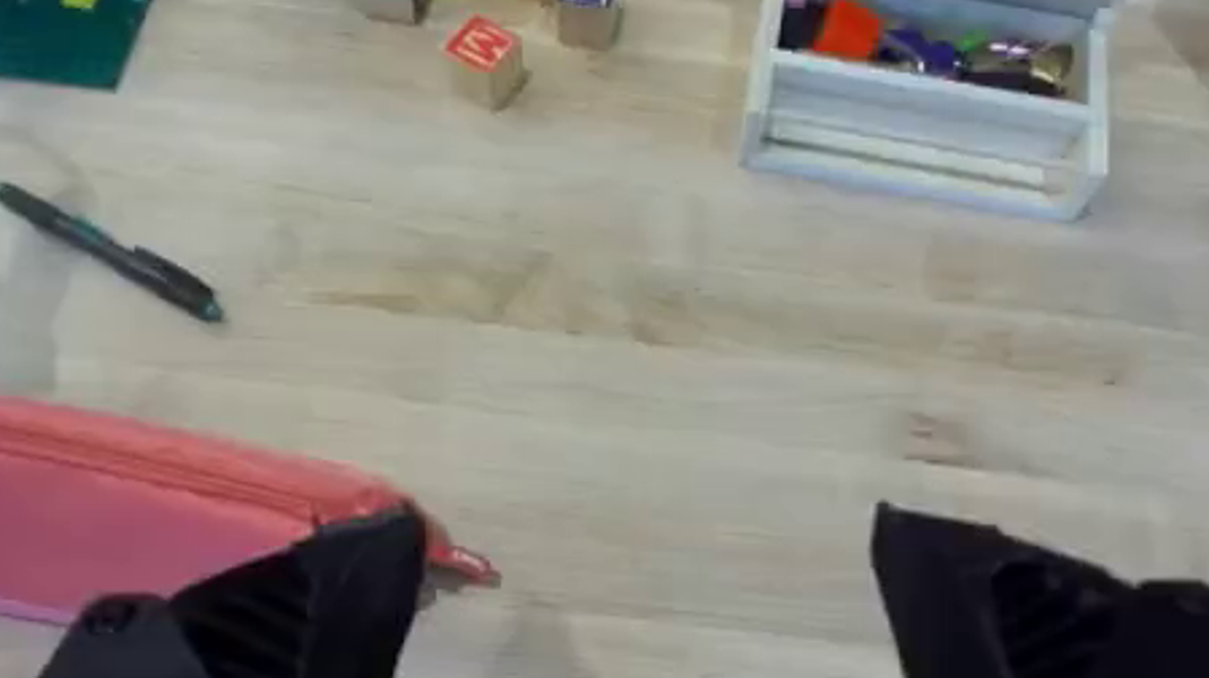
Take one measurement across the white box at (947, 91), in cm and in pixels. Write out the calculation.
Physical size: about 18.3 cm
Edges: (753, 74), (1107, 105)
Size in the image = sqrt((1107 - 753)^2 + (105 - 74)^2) = 355 px
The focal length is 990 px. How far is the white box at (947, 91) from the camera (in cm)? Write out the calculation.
Depth = focal length * physical size / size in the image = 990 * 18.3 / 355 = 51.0 cm
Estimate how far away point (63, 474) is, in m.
0.352
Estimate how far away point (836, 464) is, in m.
0.467
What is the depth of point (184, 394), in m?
0.461
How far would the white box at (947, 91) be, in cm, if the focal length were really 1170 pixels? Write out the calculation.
Depth = focal length * physical size / size in the image = 1170 * 18.3 / 355 = 60.3 cm
